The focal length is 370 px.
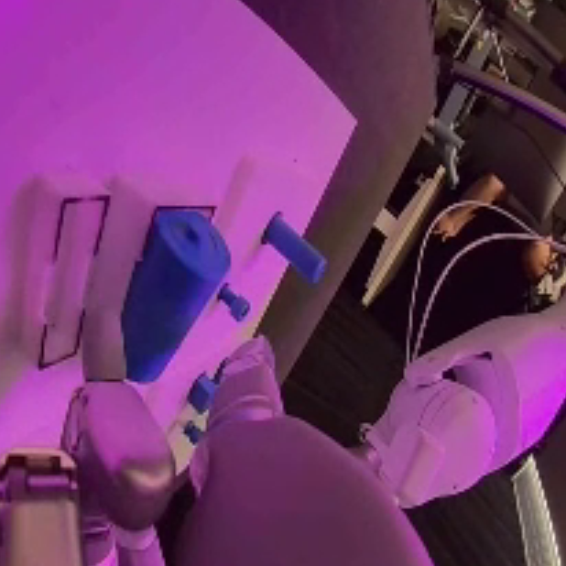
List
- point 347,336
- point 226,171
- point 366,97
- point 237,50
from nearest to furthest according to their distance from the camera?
point 237,50, point 226,171, point 366,97, point 347,336

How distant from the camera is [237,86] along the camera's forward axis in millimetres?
166

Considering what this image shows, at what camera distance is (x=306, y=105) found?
0.235 m

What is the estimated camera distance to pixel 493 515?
2.045 metres

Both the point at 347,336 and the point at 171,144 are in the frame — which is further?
the point at 347,336

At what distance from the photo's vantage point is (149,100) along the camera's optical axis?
0.124 m

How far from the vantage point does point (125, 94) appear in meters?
0.114

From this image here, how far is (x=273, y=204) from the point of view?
255 mm

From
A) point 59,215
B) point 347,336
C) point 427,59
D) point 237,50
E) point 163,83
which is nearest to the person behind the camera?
point 59,215

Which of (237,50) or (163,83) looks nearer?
(163,83)

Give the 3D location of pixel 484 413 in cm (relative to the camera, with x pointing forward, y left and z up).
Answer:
(31.9, -19.2, -8.2)

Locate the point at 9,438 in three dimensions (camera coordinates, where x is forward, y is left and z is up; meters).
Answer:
(0.123, 0.118, -0.049)

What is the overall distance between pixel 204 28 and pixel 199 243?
0.219 ft

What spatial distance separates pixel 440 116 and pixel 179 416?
52.27 inches

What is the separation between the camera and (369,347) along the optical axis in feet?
7.541

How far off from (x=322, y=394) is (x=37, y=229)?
5.172ft

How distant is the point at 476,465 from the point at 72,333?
34.5 centimetres

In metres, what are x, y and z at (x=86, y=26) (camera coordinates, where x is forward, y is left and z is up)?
(0.090, 0.049, 0.063)

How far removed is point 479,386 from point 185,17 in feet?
1.148

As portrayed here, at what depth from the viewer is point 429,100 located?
1.953 ft

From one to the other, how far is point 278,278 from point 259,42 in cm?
21.2

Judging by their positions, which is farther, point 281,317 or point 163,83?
point 281,317

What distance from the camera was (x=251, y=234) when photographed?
0.801 feet
